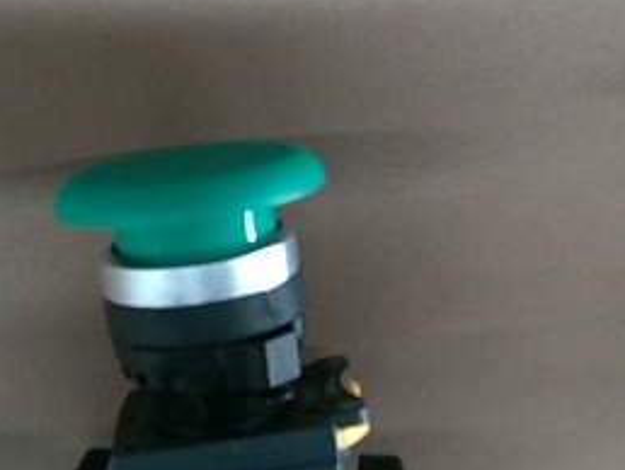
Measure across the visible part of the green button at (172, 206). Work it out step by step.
Physical size ≈ 3.7 cm
Opposite edges: (64, 220), (319, 188)
Size in the image = sqrt((319 - 64)^2 + (220 - 188)^2) = 257 px
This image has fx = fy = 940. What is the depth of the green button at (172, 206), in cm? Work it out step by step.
Distance from the camera = focal length * physical size / size in the image = 940 * 3.7 / 257 = 13.5 cm
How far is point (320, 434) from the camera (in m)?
0.135
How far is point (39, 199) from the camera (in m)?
0.153
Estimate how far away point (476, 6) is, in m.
0.154
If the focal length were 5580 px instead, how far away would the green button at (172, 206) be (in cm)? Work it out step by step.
Distance from the camera = focal length * physical size / size in the image = 5580 * 3.7 / 257 = 80.3 cm
